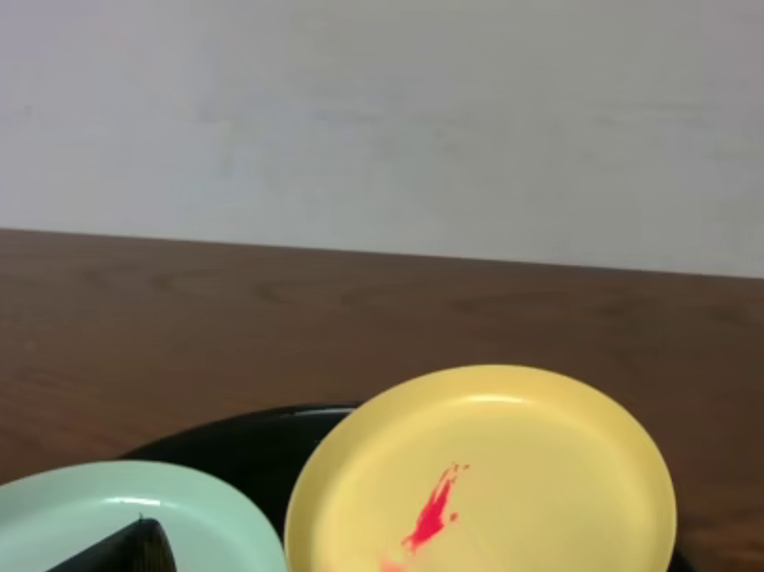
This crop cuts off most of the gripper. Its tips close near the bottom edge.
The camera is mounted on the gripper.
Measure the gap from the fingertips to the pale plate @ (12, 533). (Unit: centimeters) About 29.5 centimeters straight-line.
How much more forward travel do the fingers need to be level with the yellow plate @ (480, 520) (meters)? About 0.165 meters, forward only.
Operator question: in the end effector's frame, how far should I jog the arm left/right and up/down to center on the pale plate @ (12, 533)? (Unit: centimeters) The alignment correction needed for the pale plate @ (12, 533) in the tool frame is 21.4 centimeters to the left and 13.6 centimeters down.
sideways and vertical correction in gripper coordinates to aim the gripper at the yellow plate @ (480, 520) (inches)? You'd move 0.4 inches to the right and 5.4 inches down.
